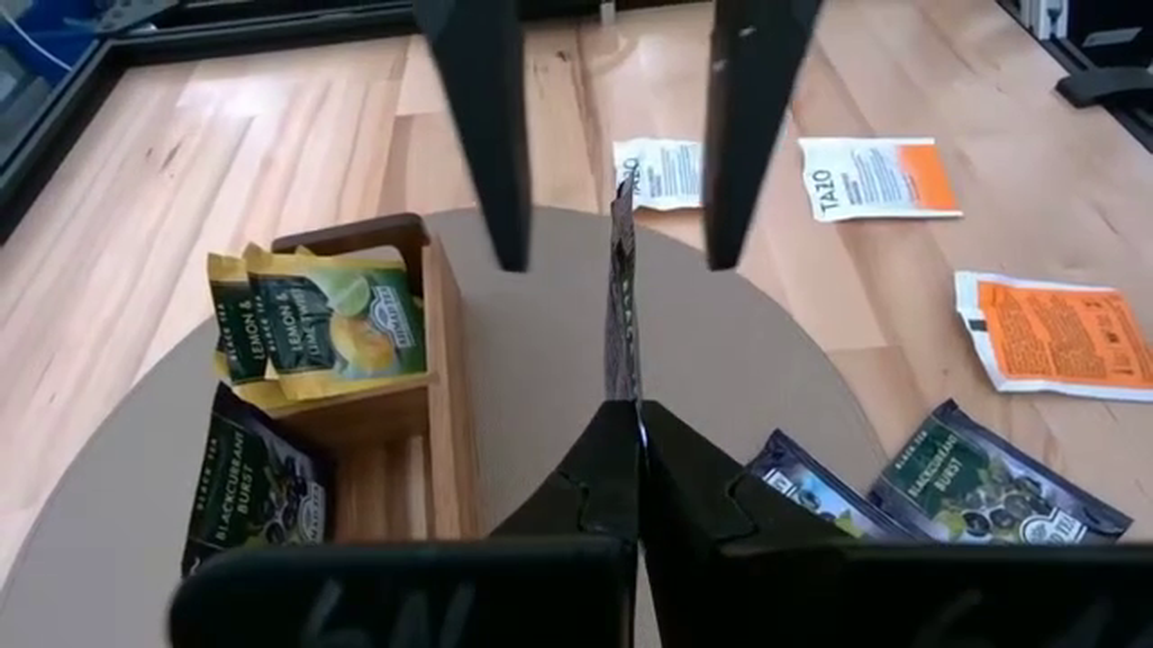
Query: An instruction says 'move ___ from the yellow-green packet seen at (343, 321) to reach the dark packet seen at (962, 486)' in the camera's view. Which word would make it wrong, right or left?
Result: left
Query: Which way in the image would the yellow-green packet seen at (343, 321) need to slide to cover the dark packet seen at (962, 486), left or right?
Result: right
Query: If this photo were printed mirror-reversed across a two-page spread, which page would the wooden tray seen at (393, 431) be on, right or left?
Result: right
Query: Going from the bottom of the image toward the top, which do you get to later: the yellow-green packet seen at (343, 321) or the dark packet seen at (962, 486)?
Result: the yellow-green packet
